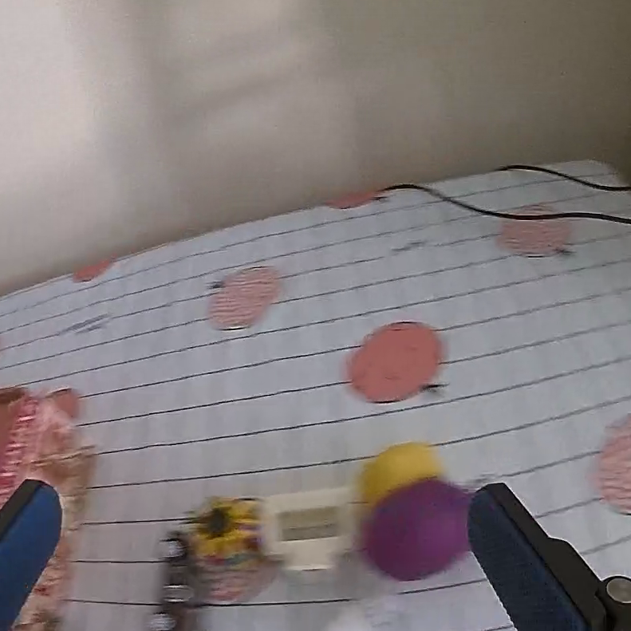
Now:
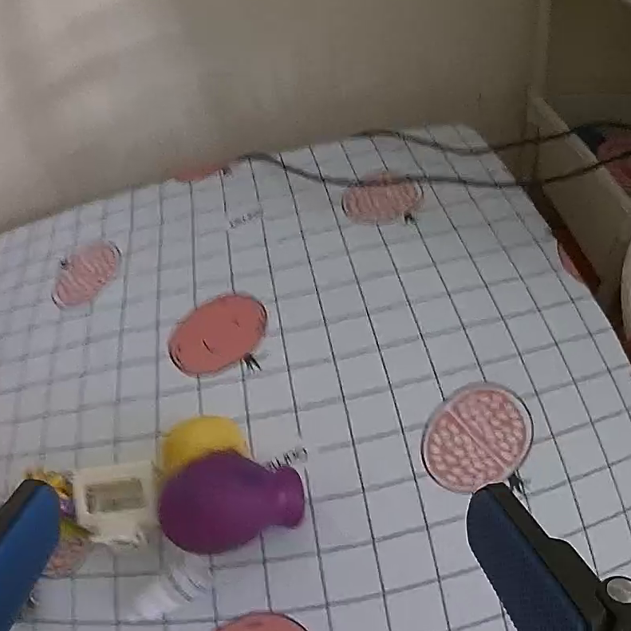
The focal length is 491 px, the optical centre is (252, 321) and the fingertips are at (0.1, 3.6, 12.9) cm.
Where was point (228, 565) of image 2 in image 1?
[419, 590]
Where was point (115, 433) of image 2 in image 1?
[293, 459]
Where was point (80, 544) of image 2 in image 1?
[254, 572]
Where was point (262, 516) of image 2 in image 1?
[458, 542]
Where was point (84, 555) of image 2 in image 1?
[262, 583]
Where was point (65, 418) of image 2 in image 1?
[233, 441]
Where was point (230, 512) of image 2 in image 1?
[430, 539]
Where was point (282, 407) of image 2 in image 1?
[466, 434]
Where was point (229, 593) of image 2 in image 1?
[419, 618]
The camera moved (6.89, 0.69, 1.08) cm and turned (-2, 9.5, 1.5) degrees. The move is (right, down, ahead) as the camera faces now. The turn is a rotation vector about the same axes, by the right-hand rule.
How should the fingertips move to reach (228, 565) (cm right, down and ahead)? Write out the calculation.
In image 1: (419, 590)
Lens distortion: too large to triangulate
Depth by eye ~ 24.8 cm
Right of the camera ~ -1.3 cm
Down from the camera ~ 13.5 cm
Offset = (right, down, depth) - fingertips = (-1.3, 13.5, 24.8) - (0.1, 3.6, 12.9) = (-1.4, 9.9, 11.9) cm
Between the fingers? no
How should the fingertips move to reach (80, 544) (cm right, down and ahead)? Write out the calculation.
In image 1: (254, 572)
Lens distortion: too large to triangulate
Depth by eye ~ 28.0 cm
Right of the camera ~ -11.2 cm
Down from the camera ~ 14.4 cm
Offset = (right, down, depth) - fingertips = (-11.2, 14.4, 28.0) - (0.1, 3.6, 12.9) = (-11.3, 10.8, 15.1) cm
Between the fingers? no
